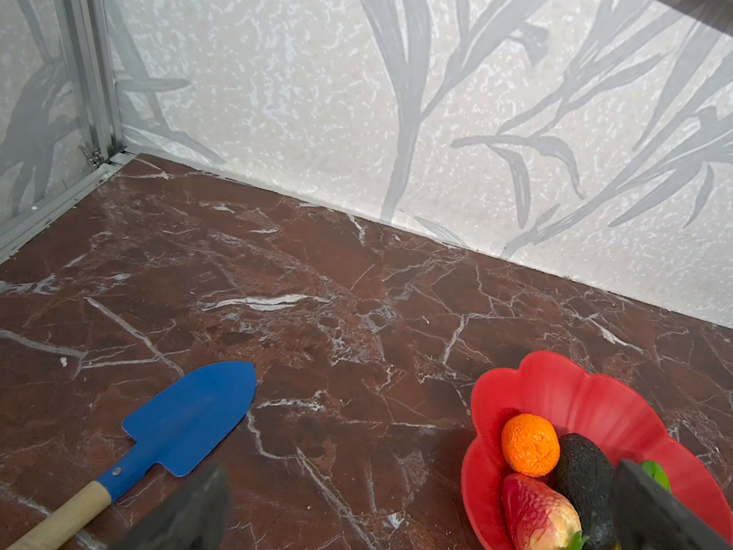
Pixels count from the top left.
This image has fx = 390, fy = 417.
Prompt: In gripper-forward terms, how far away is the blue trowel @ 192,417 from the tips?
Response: 15.6 cm along the approach axis.

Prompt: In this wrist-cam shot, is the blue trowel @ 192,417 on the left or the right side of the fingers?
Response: Left, I think.

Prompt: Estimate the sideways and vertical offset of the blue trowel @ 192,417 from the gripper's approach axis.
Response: Shift 17.0 cm left and 14.2 cm down.

